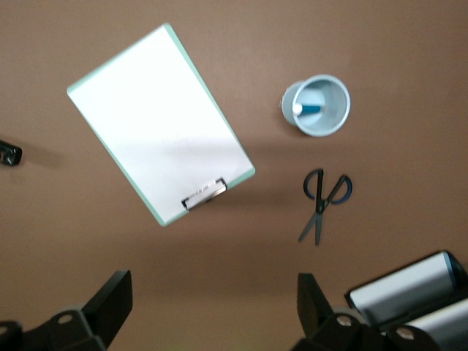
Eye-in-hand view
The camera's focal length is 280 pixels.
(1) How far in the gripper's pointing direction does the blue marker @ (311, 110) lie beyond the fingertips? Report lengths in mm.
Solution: 356 millimeters.
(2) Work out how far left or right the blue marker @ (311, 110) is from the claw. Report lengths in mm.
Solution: 149 millimeters right.
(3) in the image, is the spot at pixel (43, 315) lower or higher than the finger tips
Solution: Lower.
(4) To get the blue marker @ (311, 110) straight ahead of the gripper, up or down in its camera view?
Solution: Up.
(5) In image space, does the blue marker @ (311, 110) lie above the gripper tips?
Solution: Yes.
